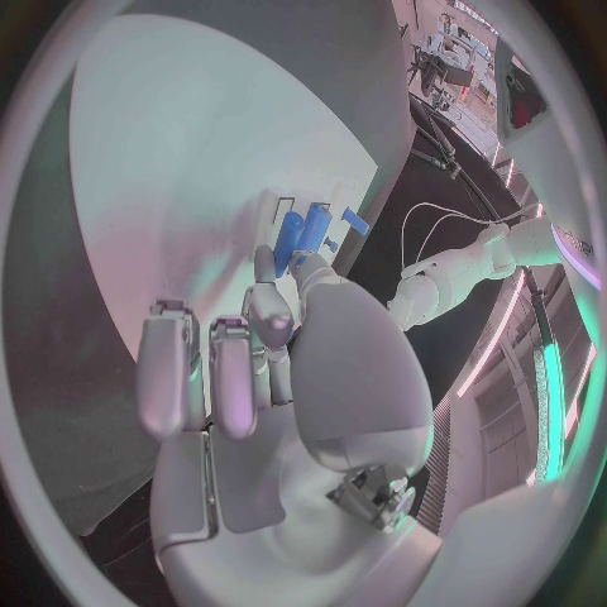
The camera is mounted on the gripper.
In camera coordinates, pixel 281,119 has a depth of 8.5 centimeters.
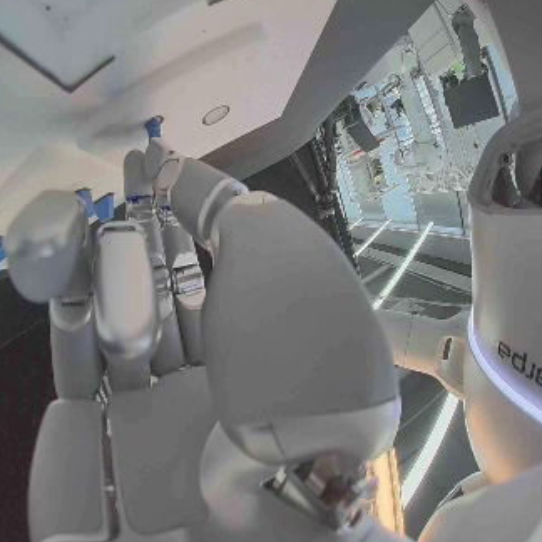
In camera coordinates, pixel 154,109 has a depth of 10.0 centimeters.
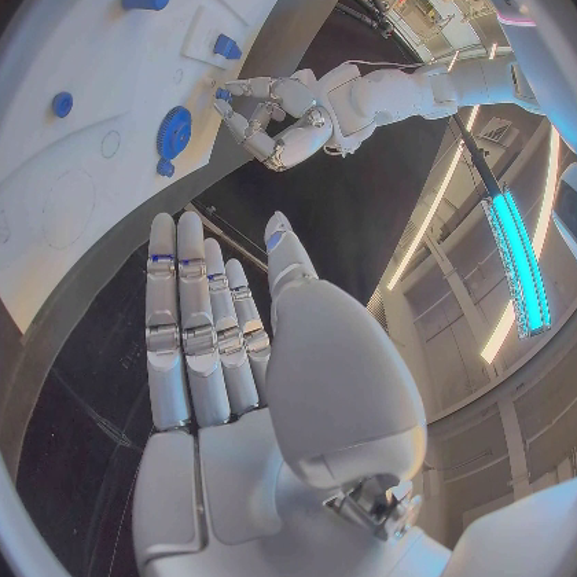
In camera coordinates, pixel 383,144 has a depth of 91.4 centimeters.
